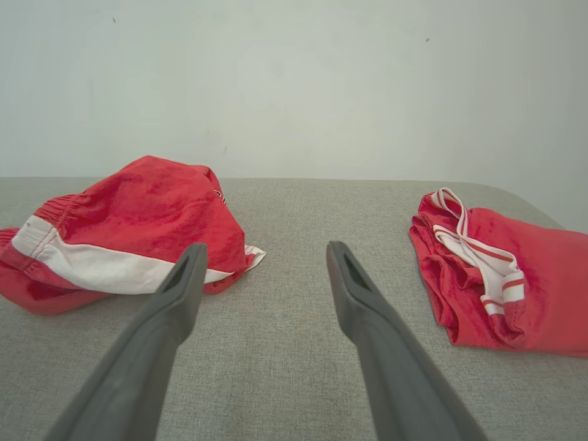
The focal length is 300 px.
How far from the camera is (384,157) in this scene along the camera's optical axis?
2.128ft

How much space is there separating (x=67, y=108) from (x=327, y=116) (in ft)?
1.793

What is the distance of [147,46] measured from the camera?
56.8 centimetres

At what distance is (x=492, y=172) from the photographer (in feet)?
2.155

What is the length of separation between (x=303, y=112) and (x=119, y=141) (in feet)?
1.322

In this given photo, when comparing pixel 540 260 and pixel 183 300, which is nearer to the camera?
pixel 183 300

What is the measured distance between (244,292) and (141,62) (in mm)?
555

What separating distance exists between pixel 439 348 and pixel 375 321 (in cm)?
16.7

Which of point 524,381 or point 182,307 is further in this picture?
point 524,381

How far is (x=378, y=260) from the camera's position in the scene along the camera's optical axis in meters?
0.287

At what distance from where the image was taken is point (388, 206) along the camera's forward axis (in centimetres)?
39.3

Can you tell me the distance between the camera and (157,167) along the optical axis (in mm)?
233

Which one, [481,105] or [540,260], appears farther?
[481,105]

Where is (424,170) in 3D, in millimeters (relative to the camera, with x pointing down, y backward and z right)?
(-105, -659, 275)

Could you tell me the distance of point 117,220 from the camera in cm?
20.5

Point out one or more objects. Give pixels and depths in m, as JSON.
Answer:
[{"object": "folded garment", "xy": [534, 288], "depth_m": 0.229}]

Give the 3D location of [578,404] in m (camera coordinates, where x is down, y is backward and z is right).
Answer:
(0.115, -0.178, 0.178)

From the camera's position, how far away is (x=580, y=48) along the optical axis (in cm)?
55.1
